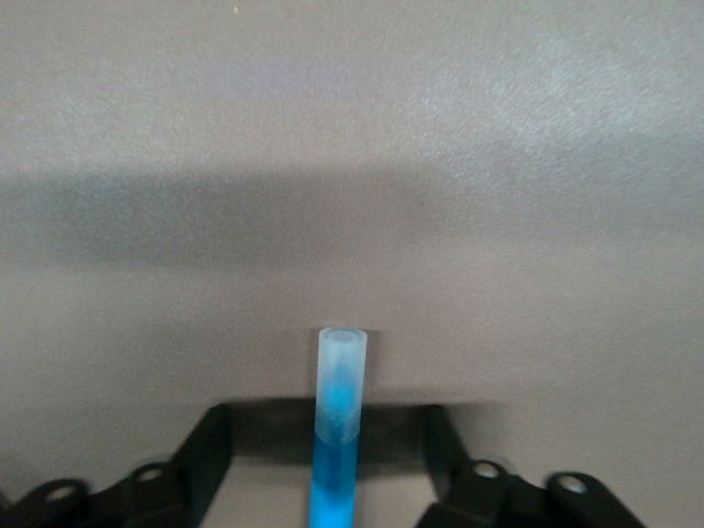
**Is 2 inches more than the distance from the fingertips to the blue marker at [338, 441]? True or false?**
True.

